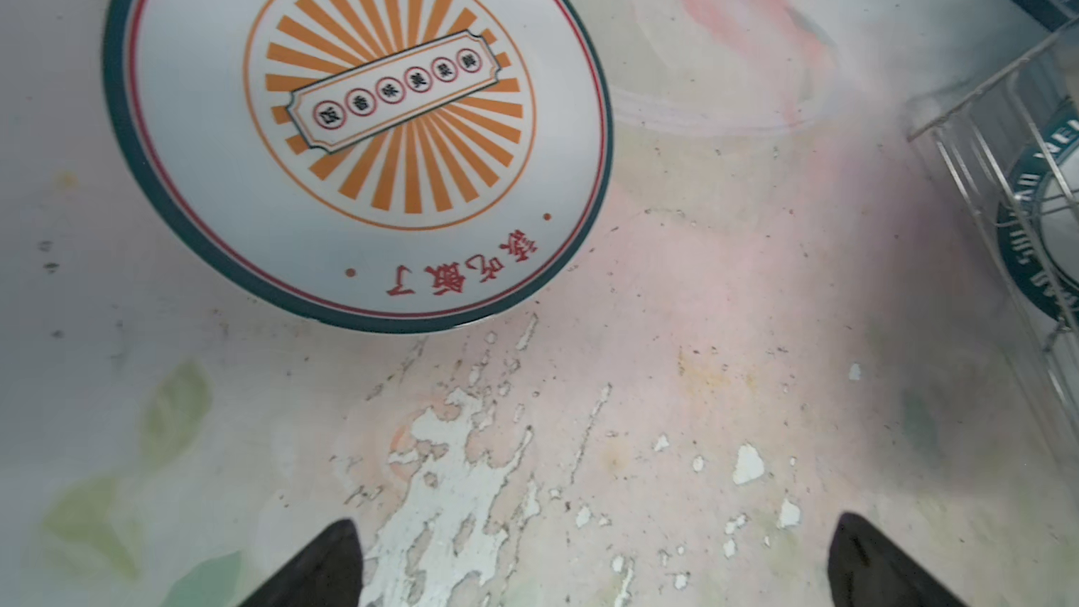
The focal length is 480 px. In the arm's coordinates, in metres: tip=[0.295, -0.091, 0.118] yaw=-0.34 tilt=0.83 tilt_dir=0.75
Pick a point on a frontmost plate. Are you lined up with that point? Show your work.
Frontmost plate: pixel (343, 42)
Spot straight below the gripper: (461, 465)
Error right in the picture ≈ -0.059 m
Error up in the picture ≈ 0.157 m
Picture right, in the arm's axes = (cos(yaw), sin(yaw)) = (cos(-0.34), sin(-0.34)) = (0.943, -0.333)
Picture up, in the arm's axes = (-sin(yaw), cos(yaw)) = (0.333, 0.943)
Move = error right · picture right + error up · picture up = -0.059 · (0.943, -0.333) + 0.157 · (0.333, 0.943) = (-0.003, 0.168) m
Target = tip + move = (0.295, -0.091) + (-0.003, 0.168) = (0.292, 0.077) m
Length of the move = √((-0.003)² + 0.168²) = 0.168 m
Lined up (within 0.02 m)? 0.168 ≥ 0.02, so no
